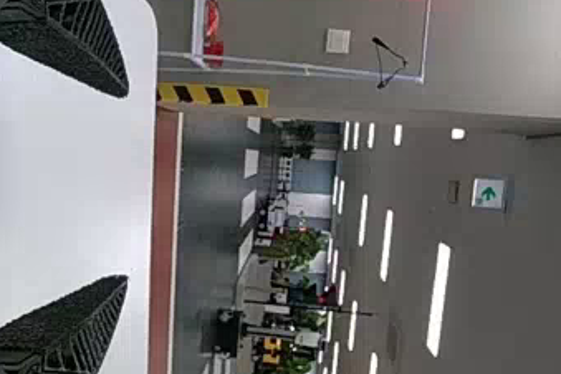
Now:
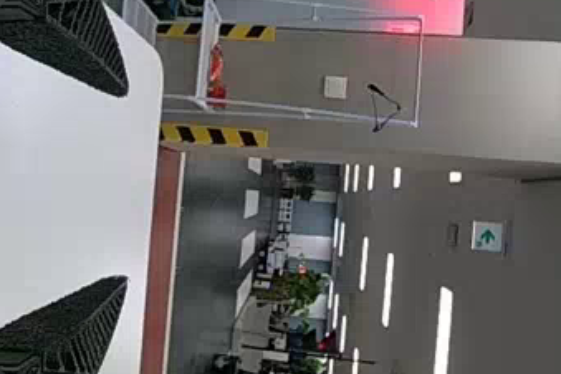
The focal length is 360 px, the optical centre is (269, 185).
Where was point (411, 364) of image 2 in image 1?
[407, 316]
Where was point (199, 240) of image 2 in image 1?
[200, 200]
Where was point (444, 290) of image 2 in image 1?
[442, 246]
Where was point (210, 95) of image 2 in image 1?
[207, 51]
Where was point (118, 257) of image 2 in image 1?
[120, 229]
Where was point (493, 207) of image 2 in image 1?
[496, 164]
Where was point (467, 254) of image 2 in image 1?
[467, 211]
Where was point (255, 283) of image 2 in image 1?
[256, 241]
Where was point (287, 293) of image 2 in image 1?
[288, 250]
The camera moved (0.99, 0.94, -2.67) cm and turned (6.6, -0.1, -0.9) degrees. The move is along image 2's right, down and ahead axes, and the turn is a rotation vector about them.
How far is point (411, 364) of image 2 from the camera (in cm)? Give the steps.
In image 1: (407, 316)
Lens distortion: small
With the camera's turn undone = (407, 316) rotated by (-6.6, 0.1, 0.9) degrees = (412, 368)
Disparity in y = 368 − 364 = 4 px, too small to triangulate
Depth ≈ 481.0 cm
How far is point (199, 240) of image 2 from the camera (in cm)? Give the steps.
In image 1: (200, 200)
Lens distortion: small
With the camera's turn undone = (200, 200) rotated by (-6.6, 0.1, 0.9) degrees = (199, 241)
Disparity in y = 241 − 240 = 1 px, too small to triangulate
Depth ≈ 384.9 cm
